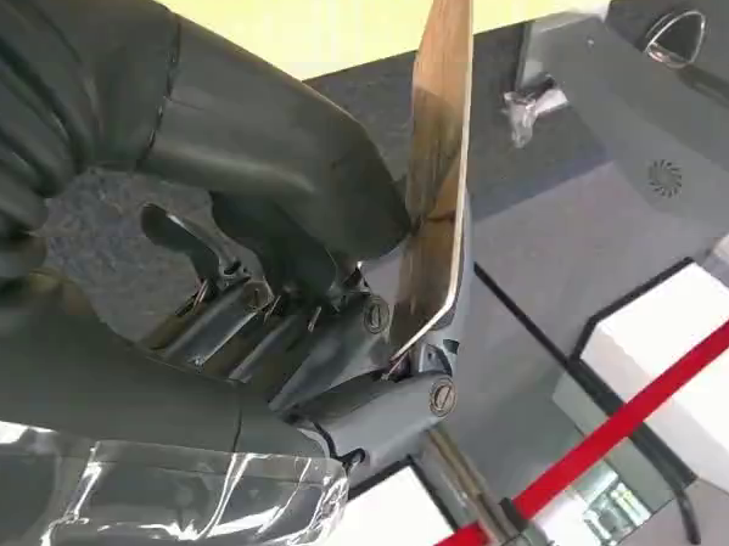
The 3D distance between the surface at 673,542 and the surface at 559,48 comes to 121.3 cm.
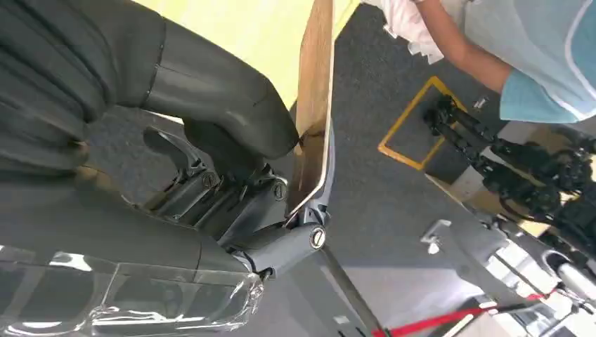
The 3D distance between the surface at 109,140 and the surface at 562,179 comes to 209.2 cm.
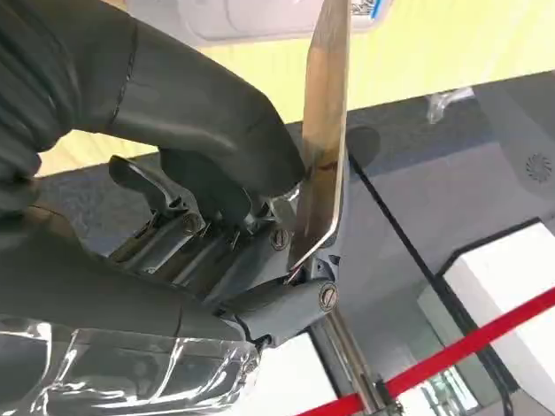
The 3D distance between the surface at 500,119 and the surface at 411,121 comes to 38.8 cm.
